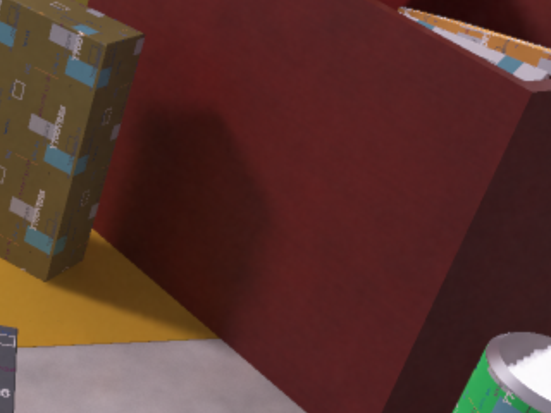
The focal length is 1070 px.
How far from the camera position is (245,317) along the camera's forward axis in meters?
0.62

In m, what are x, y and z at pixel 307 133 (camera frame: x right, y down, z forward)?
(0.017, -0.039, 0.572)

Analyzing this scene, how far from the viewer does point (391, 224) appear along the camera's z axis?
54.3 centimetres

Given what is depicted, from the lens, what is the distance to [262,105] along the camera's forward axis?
0.59 meters

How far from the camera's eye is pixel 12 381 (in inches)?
16.80

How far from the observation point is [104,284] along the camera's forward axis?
0.65m

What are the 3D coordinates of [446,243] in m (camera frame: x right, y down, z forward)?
(0.083, 0.018, 0.523)

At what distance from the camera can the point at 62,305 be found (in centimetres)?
61.2

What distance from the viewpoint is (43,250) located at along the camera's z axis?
0.62m

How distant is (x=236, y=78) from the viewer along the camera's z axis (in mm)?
601

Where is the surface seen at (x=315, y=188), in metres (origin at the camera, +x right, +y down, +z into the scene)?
(0.022, -0.010, 0.573)

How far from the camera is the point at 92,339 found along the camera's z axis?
0.59 m
